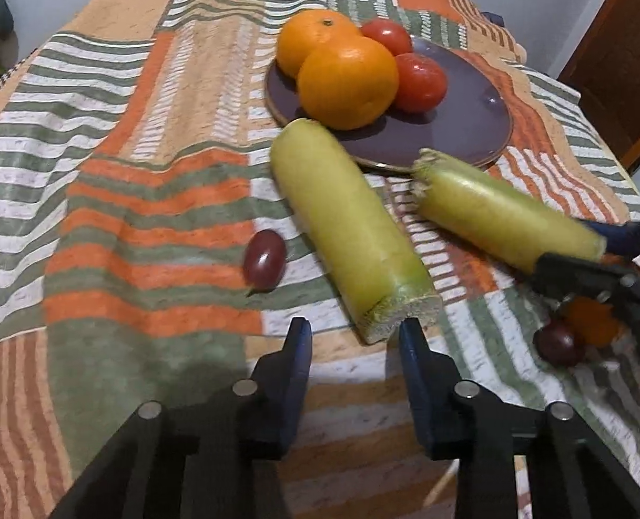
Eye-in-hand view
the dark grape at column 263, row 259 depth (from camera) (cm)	13.3
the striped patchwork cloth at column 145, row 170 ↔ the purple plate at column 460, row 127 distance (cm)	21.9
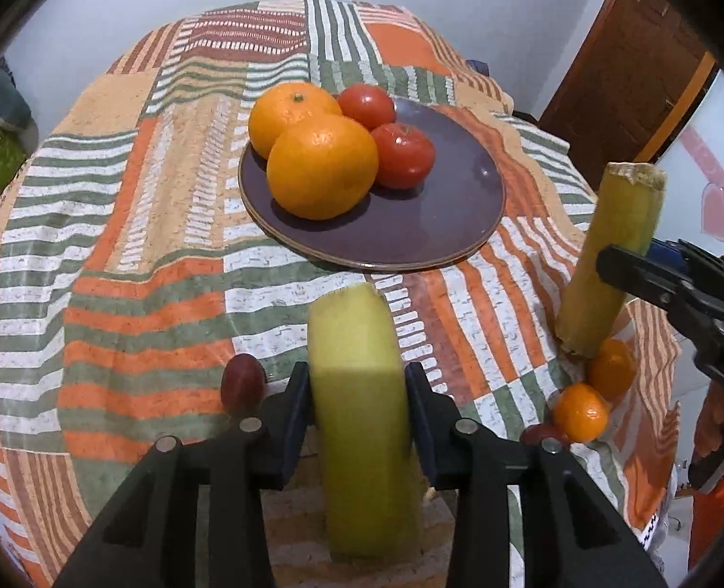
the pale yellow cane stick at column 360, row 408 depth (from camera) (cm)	9.0
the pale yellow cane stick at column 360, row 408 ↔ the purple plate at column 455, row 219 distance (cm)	13.8
